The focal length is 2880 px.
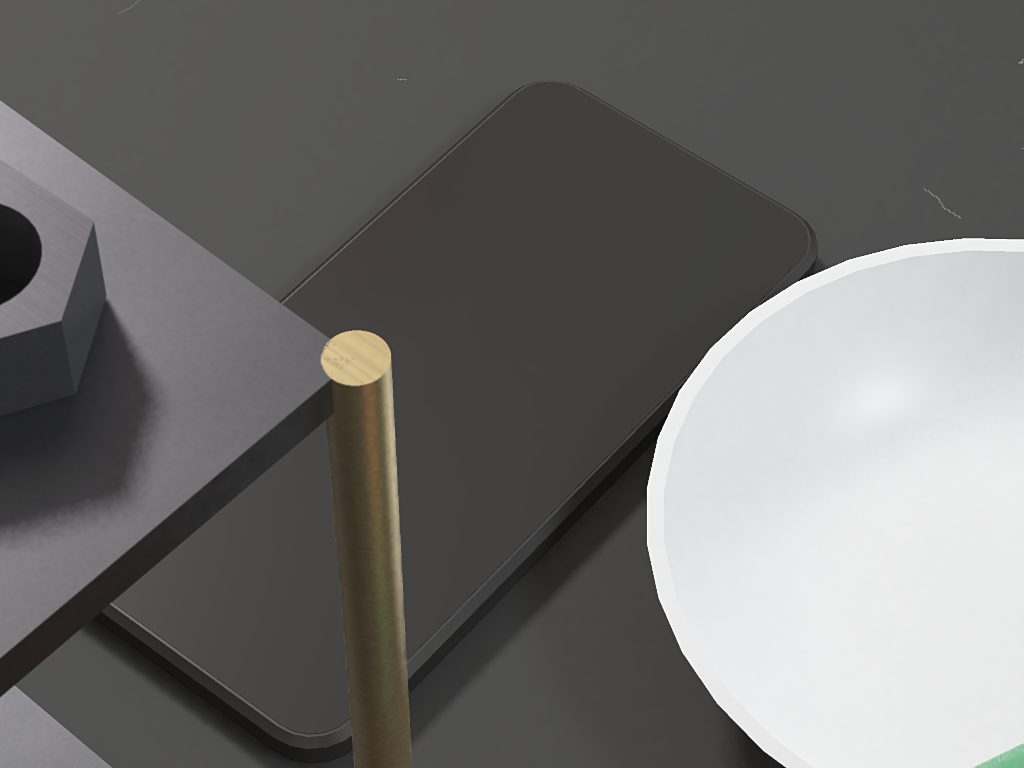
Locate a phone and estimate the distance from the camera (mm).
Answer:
(498, 396), 543 mm

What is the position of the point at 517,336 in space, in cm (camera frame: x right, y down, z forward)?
(0.1, -0.9, 55.2)

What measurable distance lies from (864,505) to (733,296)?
52 mm

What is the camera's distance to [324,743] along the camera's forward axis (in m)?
0.50

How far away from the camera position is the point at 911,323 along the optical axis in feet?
1.78

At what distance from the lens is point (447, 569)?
1.701ft

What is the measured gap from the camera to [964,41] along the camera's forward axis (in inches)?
24.09

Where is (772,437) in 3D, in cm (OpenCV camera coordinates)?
(4.8, 1.0, 53.1)

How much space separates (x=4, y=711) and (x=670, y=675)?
0.386 ft

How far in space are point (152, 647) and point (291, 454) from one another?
4.7 cm

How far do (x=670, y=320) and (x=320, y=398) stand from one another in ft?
0.75

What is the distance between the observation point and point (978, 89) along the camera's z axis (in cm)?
60.3

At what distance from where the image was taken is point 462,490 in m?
0.53

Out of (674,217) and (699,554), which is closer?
(699,554)

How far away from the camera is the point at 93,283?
33.1 centimetres

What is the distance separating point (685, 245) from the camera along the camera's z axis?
0.57 m

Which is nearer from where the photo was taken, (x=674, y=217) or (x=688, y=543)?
(x=688, y=543)
